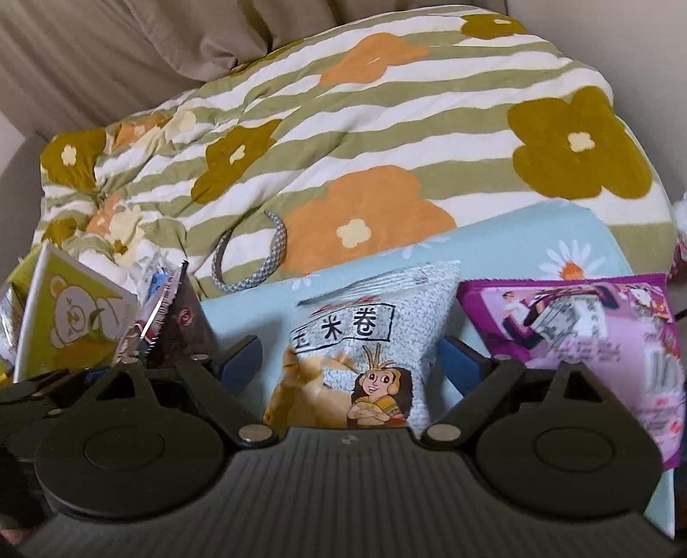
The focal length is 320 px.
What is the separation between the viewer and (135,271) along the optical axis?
1.770ft

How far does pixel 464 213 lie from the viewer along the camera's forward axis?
1.386 ft

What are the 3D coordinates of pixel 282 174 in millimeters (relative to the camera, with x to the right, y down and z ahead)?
(-110, -188, 549)

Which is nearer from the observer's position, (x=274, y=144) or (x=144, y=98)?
(x=274, y=144)

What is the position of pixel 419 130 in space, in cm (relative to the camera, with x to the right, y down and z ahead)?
(13.5, -26.3, 51.5)

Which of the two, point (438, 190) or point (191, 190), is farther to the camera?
point (191, 190)

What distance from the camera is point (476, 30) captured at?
59.0cm

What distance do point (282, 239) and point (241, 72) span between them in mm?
716

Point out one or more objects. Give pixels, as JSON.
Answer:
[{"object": "grey corn-roll bag", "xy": [361, 339]}, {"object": "magenta snack bag", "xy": [593, 344]}]

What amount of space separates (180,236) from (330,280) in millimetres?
488

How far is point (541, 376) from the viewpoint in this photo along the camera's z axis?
77mm

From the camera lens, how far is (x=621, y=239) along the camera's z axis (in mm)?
320

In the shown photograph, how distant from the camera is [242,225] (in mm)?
556

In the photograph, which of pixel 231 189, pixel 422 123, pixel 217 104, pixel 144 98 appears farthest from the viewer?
pixel 144 98

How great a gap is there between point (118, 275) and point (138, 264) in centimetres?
10.6

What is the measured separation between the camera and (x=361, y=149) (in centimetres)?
54.3

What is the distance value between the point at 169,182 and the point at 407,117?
59.6 cm

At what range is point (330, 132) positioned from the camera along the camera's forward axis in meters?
0.559
